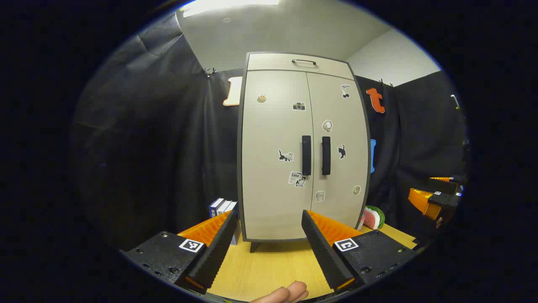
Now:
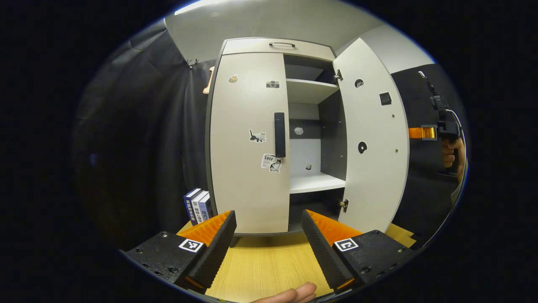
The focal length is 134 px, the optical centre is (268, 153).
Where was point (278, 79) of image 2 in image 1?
[303, 101]
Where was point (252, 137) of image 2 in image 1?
[281, 156]
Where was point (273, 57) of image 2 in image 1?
[297, 76]
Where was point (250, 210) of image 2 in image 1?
[272, 219]
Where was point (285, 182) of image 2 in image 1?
[308, 196]
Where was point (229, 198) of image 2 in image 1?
[257, 209]
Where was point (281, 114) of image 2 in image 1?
[308, 137]
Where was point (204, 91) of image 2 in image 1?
[224, 103]
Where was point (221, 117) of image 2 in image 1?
[252, 136]
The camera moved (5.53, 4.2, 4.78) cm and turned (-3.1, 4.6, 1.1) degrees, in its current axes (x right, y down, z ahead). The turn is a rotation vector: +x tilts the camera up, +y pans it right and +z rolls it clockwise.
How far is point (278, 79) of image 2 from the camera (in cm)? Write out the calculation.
Same point in image 1: (303, 101)
Lens distortion: too large to triangulate
Depth by eye ~ 39.6 cm
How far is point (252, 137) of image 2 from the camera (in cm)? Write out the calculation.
Same point in image 1: (281, 156)
Lens distortion: small
Without the rotation = (281, 156) rotated by (3.1, -4.6, -1.1) degrees = (270, 149)
Parallax in x = 270 - 252 = 18 px
Pixels from centre = 270 - 268 = 2 px
Depth = (focal length * move right - pixels from centre * move ahead) / parallax = (134 * 5.53 - 2 * 4.78) / 18 = (741.02 - 9.56) / 18 = 731.46 / 18 = 40.6 cm
